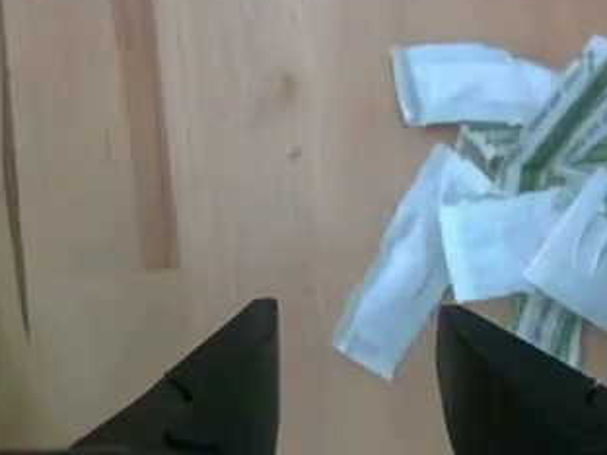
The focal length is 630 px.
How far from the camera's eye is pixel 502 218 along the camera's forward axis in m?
0.159

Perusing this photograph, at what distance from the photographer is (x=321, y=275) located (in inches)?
6.61

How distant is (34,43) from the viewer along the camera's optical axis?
0.584 ft

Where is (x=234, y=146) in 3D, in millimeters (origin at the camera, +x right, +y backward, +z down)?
(-19, -172, -22)

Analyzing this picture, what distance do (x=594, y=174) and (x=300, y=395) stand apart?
95 millimetres

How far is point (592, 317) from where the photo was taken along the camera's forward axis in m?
0.158

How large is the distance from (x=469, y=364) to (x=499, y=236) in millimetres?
77

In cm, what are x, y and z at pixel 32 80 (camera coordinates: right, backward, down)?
(-7.6, -17.7, -4.1)

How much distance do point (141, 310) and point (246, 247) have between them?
33mm

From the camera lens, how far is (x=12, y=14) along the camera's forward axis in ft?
0.587

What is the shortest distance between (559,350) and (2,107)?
16.5 cm

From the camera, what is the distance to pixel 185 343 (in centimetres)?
16.9

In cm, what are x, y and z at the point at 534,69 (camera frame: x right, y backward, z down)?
(5.9, -16.0, -4.1)

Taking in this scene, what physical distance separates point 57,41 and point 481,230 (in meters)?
0.128

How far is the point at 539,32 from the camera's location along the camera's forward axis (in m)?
0.169

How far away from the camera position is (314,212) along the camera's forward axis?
169 mm

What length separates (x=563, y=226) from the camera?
159 mm
